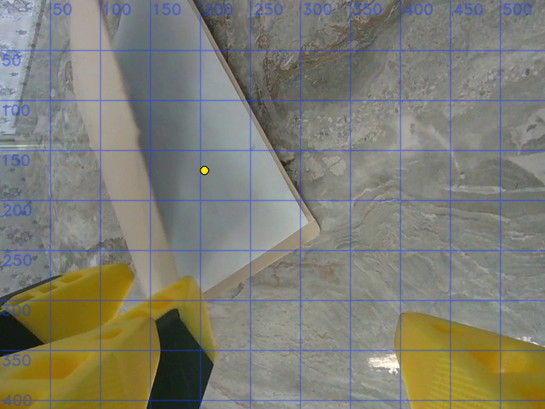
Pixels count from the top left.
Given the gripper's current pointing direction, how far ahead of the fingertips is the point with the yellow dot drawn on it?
21.1 centimeters

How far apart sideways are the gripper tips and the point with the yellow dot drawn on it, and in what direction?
left 6.1 centimeters

